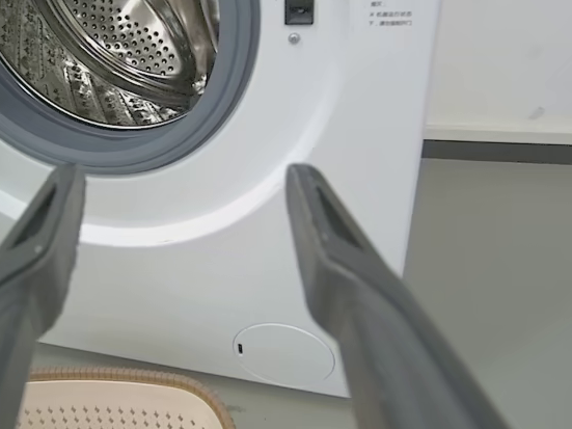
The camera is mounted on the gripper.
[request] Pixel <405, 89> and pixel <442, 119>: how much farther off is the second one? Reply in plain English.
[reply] From the viewpoint, pixel <442, 119> is farther than pixel <405, 89> by approximately 654 mm.
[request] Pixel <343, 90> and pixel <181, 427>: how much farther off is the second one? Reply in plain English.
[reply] From the viewpoint, pixel <181, 427> is farther than pixel <343, 90> by approximately 141 mm.
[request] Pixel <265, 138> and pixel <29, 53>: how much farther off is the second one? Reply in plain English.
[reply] From the viewpoint, pixel <29, 53> is farther than pixel <265, 138> by approximately 253 mm.
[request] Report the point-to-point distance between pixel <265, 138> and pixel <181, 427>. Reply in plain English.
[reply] Pixel <181, 427> lies at a distance from pixel <265, 138> of about 317 mm.
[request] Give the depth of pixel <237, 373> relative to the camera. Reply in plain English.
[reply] In this image, the depth of pixel <237, 373> is roughly 664 mm.
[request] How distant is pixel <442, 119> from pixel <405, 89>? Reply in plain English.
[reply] The segment joining pixel <405, 89> and pixel <442, 119> has a length of 692 mm.
